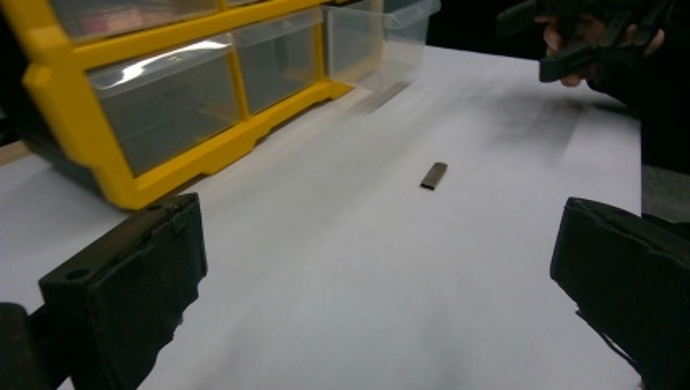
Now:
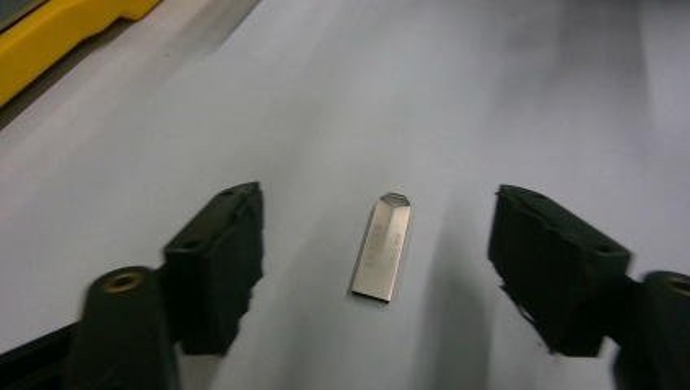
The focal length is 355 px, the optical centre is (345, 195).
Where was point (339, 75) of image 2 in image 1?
[424, 128]
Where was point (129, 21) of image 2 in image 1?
[331, 99]
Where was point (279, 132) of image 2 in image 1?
[396, 142]
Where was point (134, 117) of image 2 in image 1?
[334, 130]
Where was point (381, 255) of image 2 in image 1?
[434, 178]
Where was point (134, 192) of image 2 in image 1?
[337, 151]
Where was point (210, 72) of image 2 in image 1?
[366, 120]
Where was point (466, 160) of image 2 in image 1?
[475, 160]
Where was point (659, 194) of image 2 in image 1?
[559, 180]
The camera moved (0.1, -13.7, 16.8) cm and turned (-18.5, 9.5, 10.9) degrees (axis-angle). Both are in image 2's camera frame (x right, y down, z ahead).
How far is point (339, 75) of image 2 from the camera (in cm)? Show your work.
Match in image 1: (424, 128)
Lens distortion: small
Without the rotation = (424, 128) rotated by (18.5, -9.5, -10.9) degrees = (343, -10)
Shift in y = -10 - 75 = -85 px
Pixels from centre = -10 - 195 = -205 px
Depth = (focal length * move down - pixels from centre * move ahead) / shift = (355 * (-13.7) - (-205) * 16.8) / (-85) = (-4863.5 - (-3444)) / (-85) = -1419.5 / (-85) = 16.7 cm
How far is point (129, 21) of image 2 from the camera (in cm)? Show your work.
Match in image 1: (331, 99)
Lens distortion: small
Without the rotation = (331, 99) rotated by (18.5, -9.5, -10.9) degrees = (230, -34)
Shift in x = 230 - 129 = 101 px
Pixels from centre = 230 - 345 = -115 px
Depth = (focal length * move right - pixels from centre * move ahead) / shift = (355 * 0.1 - (-115) * 16.8) / 101 = (35.5 - (-1932)) / 101 = 1967.5 / 101 = 19.5 cm
